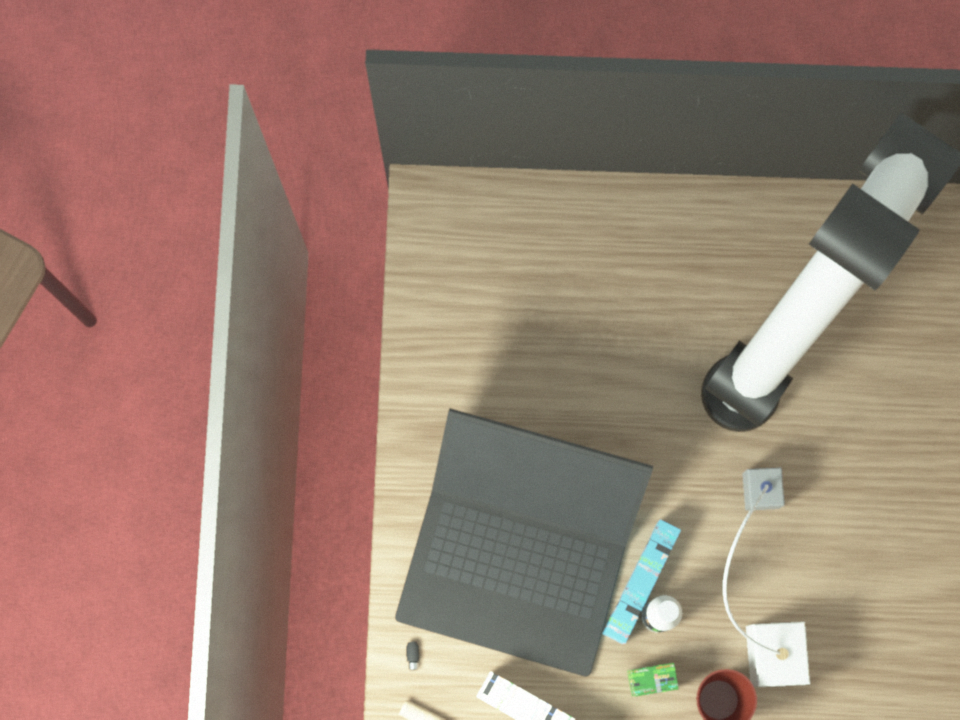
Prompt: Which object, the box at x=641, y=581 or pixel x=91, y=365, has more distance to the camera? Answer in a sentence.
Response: As for the box at x=641, y=581 and pixel x=91, y=365, the farther away is pixel x=91, y=365.

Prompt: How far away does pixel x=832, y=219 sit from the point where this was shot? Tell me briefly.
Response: Pixel x=832, y=219 lies at roughly 7.1 ft from the camera.

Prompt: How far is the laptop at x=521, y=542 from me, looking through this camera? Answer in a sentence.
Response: The laptop at x=521, y=542 appears at a camera distance of 9.0 ft.

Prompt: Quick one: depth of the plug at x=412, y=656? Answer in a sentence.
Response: Measured from the camera, the plug at x=412, y=656 is 8.9 ft away.

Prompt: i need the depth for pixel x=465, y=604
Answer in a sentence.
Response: Seen from the camera, pixel x=465, y=604 lies at a depth of 9.0 ft.

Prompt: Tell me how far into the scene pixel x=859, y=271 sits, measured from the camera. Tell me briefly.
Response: The depth of pixel x=859, y=271 is 7.1 ft.

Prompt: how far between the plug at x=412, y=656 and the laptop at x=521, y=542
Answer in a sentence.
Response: In the real scene, the plug at x=412, y=656 and the laptop at x=521, y=542 are separated by 0.8 ft, point to point.

